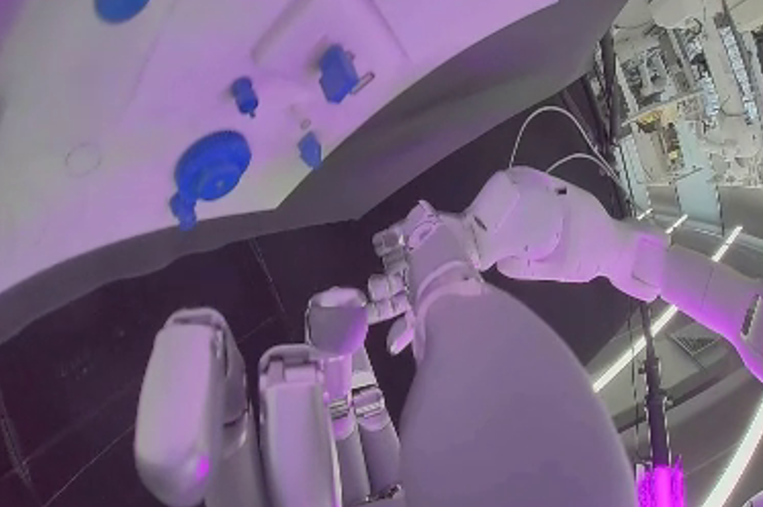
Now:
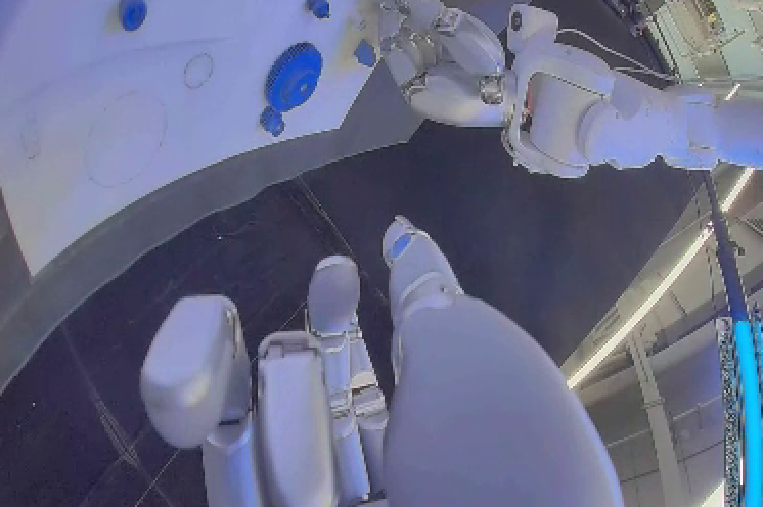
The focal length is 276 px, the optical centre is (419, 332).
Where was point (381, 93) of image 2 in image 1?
[325, 184]
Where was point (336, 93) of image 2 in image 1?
[271, 179]
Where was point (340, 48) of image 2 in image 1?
[275, 140]
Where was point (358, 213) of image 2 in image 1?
[296, 273]
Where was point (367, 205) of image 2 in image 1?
[306, 268]
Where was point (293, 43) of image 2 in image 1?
[213, 130]
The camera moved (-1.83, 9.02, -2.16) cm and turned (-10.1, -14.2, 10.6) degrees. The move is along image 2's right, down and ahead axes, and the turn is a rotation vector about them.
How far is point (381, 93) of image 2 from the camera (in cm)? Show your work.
Same point in image 1: (325, 184)
Lens distortion: too large to triangulate
Depth ~ 39.3 cm
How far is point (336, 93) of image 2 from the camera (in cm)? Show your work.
Same point in image 1: (271, 179)
Lens distortion: too large to triangulate
Depth ~ 29.8 cm
